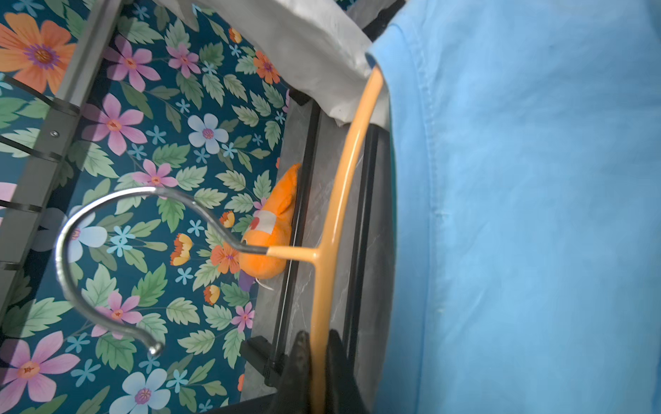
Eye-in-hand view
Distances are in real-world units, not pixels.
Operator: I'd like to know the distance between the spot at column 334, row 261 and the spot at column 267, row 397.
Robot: roughly 334 mm
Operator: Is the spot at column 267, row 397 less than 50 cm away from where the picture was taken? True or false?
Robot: true
